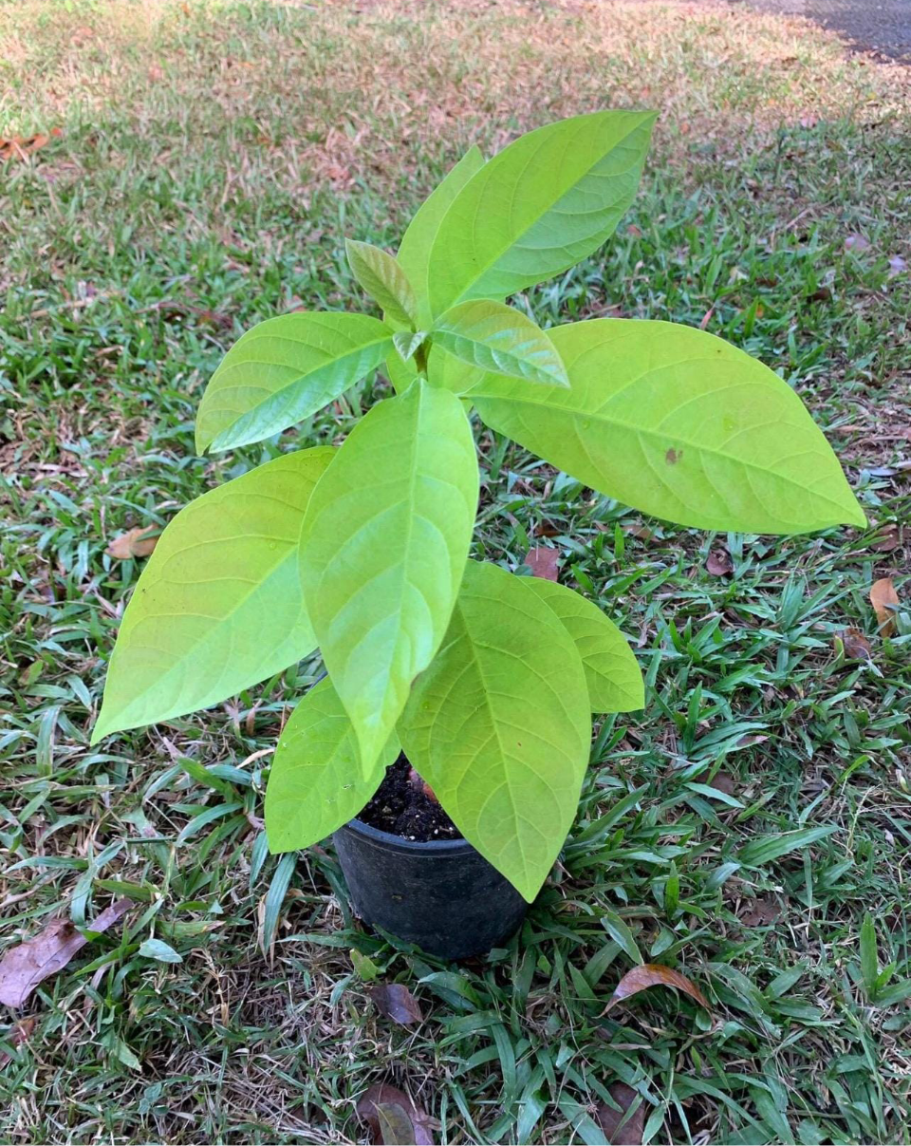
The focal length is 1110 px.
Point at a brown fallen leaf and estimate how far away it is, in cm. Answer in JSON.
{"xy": [653, 980], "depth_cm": 82.0}
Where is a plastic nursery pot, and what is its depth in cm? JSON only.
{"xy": [429, 891], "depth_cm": 77.9}
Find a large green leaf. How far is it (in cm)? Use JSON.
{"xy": [390, 554], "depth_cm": 51.2}
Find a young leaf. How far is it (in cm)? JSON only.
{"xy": [677, 429], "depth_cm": 54.8}
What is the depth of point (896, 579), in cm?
114.5
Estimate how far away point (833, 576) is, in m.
1.15
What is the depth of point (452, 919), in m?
0.81
